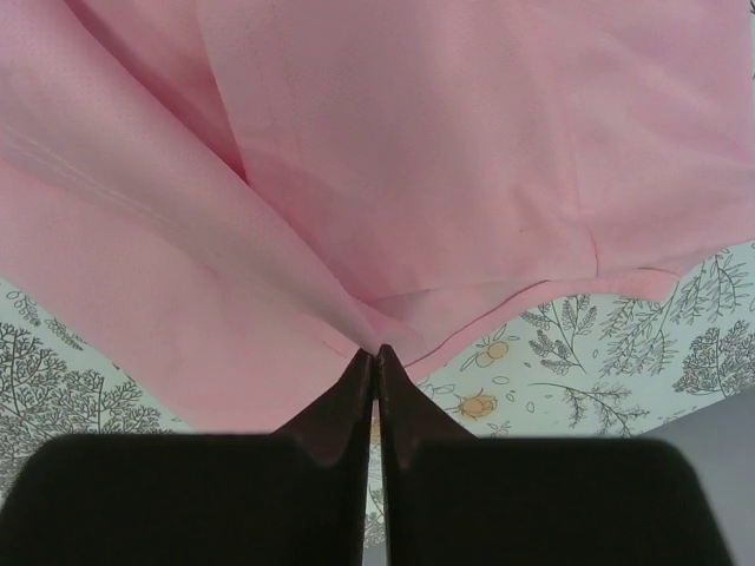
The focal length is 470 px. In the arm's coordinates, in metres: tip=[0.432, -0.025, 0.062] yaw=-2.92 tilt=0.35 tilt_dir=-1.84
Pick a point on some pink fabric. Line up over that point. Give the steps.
Pink fabric: pixel (472, 142)
Spot straight below the gripper: (367, 321)
Error right in the picture: about 0.041 m
Error up in the picture: about 0.053 m
Picture right, in the arm's axes = (cos(yaw), sin(yaw)) = (cos(-2.92), sin(-2.92)) = (-0.976, -0.220)
Picture up, in the arm's axes = (-sin(yaw), cos(yaw)) = (0.220, -0.976)
Move = error right * picture right + error up * picture up = 0.041 * (-0.976, -0.220) + 0.053 * (0.220, -0.976) = (-0.028, -0.061) m
New position = tip + move = (0.432, -0.025) + (-0.028, -0.061) = (0.404, -0.086) m
Distance to move = sqrt((-0.028)^2 + (-0.061)^2) = 0.067 m
Lined up before the move (within 0.02 m)? 0.067 >= 0.02, so no
